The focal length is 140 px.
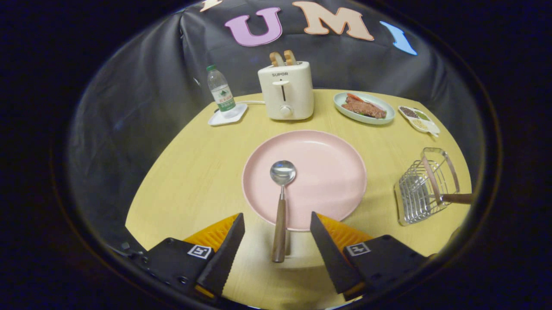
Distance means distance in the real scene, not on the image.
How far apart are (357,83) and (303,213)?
2.335ft

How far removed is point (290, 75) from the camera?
10.30 inches

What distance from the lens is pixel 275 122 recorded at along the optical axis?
0.40 metres

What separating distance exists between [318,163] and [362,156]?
0.329 feet

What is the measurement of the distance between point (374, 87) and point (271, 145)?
662mm

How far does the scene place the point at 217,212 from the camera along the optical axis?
0.722ft

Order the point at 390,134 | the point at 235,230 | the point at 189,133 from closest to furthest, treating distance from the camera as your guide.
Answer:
the point at 235,230 → the point at 390,134 → the point at 189,133

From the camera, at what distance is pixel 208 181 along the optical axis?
276 millimetres

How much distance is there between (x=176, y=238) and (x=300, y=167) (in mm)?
302

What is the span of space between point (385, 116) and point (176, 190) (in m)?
0.56

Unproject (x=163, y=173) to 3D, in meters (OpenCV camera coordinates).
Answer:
(-0.346, 0.044, 0.317)

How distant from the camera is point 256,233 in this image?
186 mm

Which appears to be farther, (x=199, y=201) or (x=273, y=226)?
(x=199, y=201)

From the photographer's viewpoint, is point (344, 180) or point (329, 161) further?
point (329, 161)

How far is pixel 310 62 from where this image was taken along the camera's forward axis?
1.625 feet

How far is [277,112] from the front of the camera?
1.169 ft

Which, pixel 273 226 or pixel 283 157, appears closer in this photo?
pixel 273 226

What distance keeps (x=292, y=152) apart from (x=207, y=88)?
30.60 inches

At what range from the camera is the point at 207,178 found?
0.28m

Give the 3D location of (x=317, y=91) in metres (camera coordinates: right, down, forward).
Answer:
(0.163, -0.341, 0.525)

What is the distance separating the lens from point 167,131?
679 mm

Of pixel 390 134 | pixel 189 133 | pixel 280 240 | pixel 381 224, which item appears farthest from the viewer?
pixel 189 133

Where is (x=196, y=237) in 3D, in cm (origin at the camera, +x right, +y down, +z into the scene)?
(-6.7, 7.2, 8.3)
